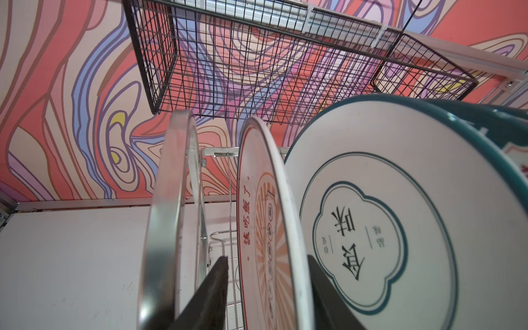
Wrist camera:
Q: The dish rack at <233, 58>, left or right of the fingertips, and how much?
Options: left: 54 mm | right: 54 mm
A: left: 54 mm
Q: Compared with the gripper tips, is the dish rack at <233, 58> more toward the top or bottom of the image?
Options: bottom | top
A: top
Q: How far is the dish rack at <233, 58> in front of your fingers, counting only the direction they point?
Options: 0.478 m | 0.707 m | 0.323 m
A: 0.323 m
